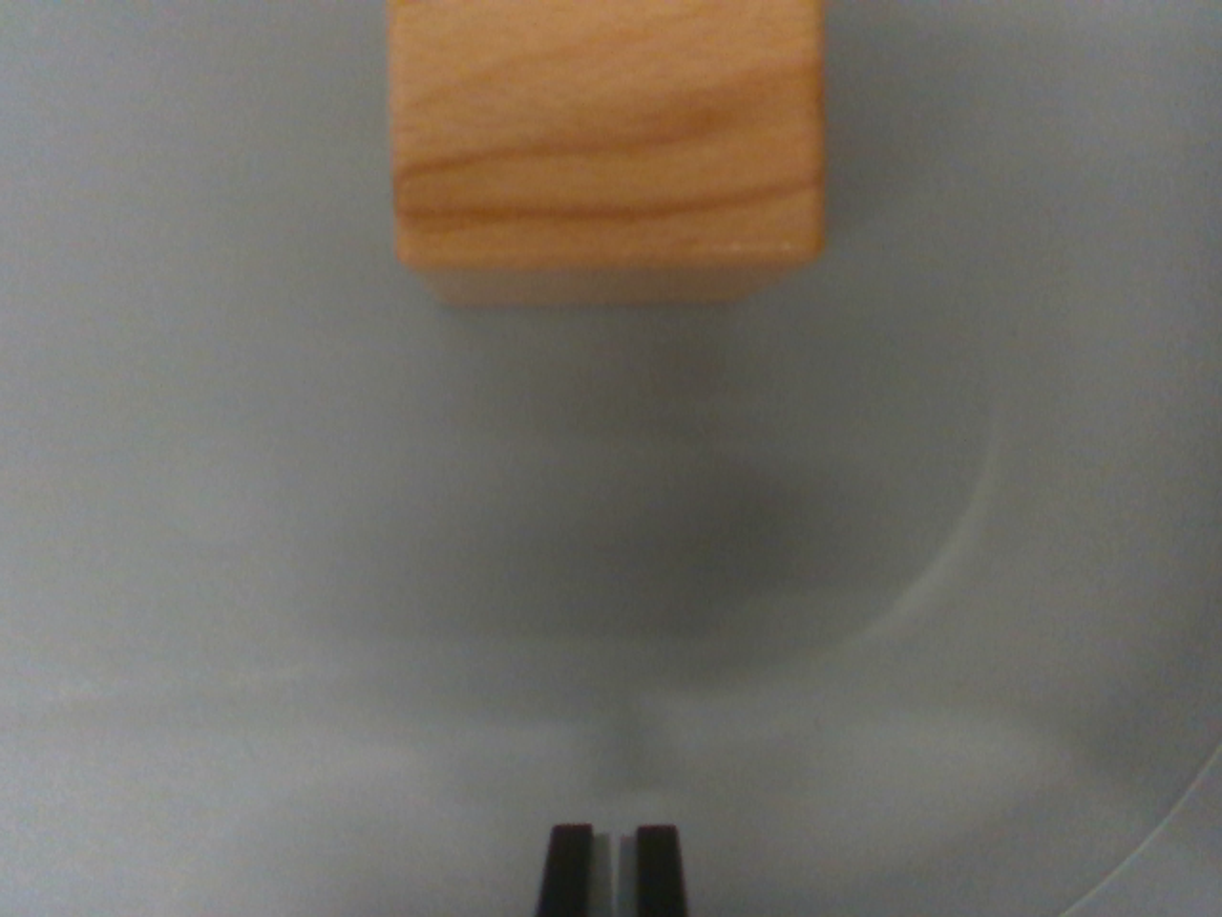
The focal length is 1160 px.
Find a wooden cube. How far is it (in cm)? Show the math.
Location: (608, 134)
Opposite edges: (392, 152), (825, 152)
Size in the image = 825 - 392 = 433 px
Physical size ≈ 4.4 cm
Distance from the camera = focal length · physical size / size in the image = 1160 · 4.4 / 433 = 11.8 cm
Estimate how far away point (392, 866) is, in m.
0.166
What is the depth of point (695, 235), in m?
0.120
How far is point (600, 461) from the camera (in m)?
0.164
